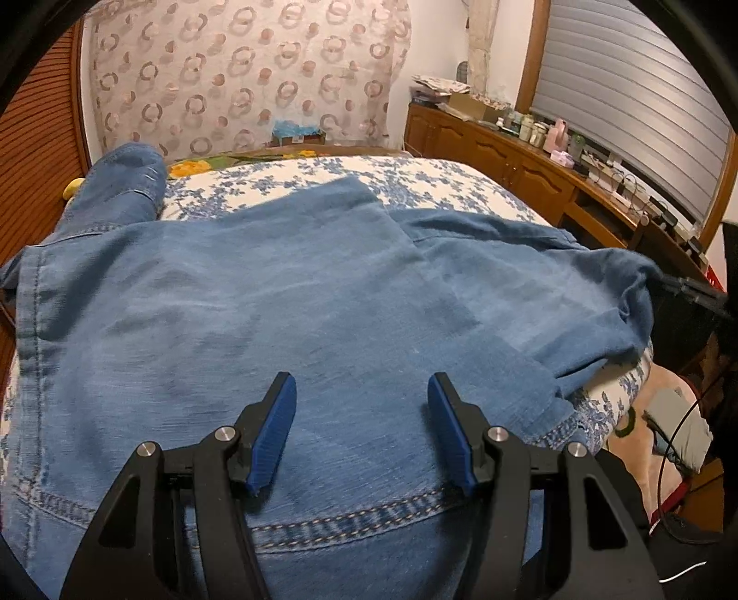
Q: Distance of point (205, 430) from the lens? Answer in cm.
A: ~10.3 centimetres
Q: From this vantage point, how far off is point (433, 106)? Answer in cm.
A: ~168.4 centimetres
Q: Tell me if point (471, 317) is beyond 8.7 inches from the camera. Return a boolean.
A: False
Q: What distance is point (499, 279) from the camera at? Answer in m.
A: ~0.221 metres
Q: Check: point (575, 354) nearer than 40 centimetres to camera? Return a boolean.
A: True
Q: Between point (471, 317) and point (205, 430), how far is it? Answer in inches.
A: ~6.0 inches
